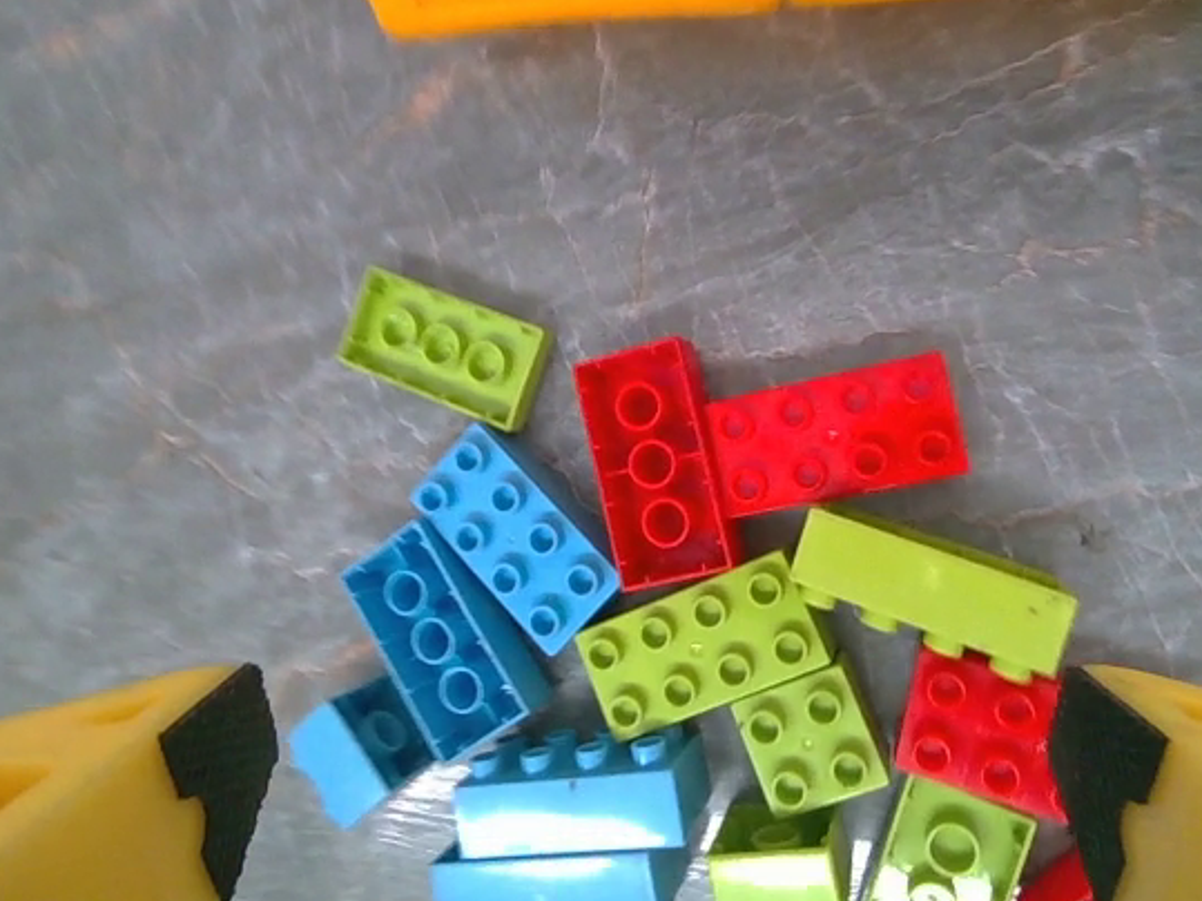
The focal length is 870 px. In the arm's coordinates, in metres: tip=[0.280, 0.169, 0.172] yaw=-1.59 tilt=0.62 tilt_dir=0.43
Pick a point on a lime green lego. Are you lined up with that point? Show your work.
Lime green lego: at (739, 632)
Spot straight below the gripper: (812, 567)
Offset right in the image ~ -0.022 m
Offset up in the image ~ -0.019 m
Image right, in the arm's axes = (cos(yaw), sin(yaw)) = (cos(-1.59), sin(-1.59)) = (-0.019, -1.000)
Image up, in the arm's axes = (-sin(yaw), cos(yaw)) = (1.000, -0.019)
Move = offset right * image right + offset up * image up = -0.022 * (-0.019, -1.000) + (-0.019) * (1.000, -0.019) = (-0.019, 0.022) m
Target = tip + move = (0.280, 0.169) + (-0.019, 0.022) = (0.261, 0.191) m
Distance to move = sqrt((-0.019)**2 + 0.022**2) = 0.029 m
Lined up (within 0.02 m)? 0.029 >= 0.02, so no
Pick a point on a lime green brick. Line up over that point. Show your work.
Lime green brick: at (460, 353)
Spot straight below the gripper: (812, 567)
Offset right in the image ~ -0.107 m
Offset up in the image ~ 0.059 m
Image right, in the arm's axes = (cos(yaw), sin(yaw)) = (cos(-1.59), sin(-1.59)) = (-0.019, -1.000)
Image up, in the arm's axes = (-sin(yaw), cos(yaw)) = (1.000, -0.019)
Move = offset right * image right + offset up * image up = -0.107 * (-0.019, -1.000) + 0.059 * (1.000, -0.019) = (0.061, 0.106) m
Target = tip + move = (0.280, 0.169) + (0.061, 0.106) = (0.341, 0.275) m
Distance to move = sqrt(0.061**2 + 0.106**2) = 0.122 m
Lined up before moving (within 0.02 m)? 0.122 >= 0.02, so no
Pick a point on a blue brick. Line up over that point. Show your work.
Blue brick: at (500, 507)
Spot straight below the gripper: (812, 567)
Offset right in the image ~ -0.088 m
Offset up in the image ~ 0.013 m
Image right, in the arm's axes = (cos(yaw), sin(yaw)) = (cos(-1.59), sin(-1.59)) = (-0.019, -1.000)
Image up, in the arm's axes = (-sin(yaw), cos(yaw)) = (1.000, -0.019)
Move = offset right * image right + offset up * image up = -0.088 * (-0.019, -1.000) + 0.013 * (1.000, -0.019) = (0.015, 0.088) m
Target = tip + move = (0.280, 0.169) + (0.015, 0.088) = (0.295, 0.257) m
Distance to move = sqrt(0.015**2 + 0.088**2) = 0.089 m
Lined up before moving (within 0.02 m)? 0.089 >= 0.02, so no
